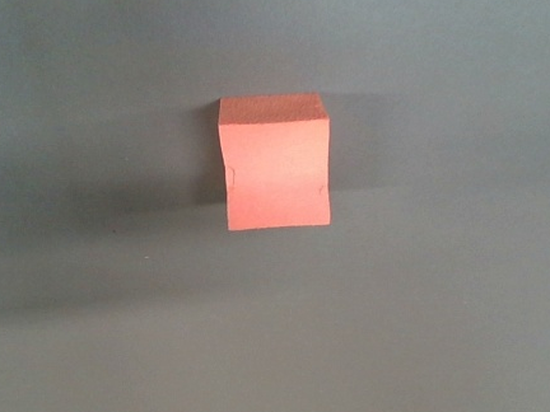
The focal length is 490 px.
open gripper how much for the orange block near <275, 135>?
0.057 m
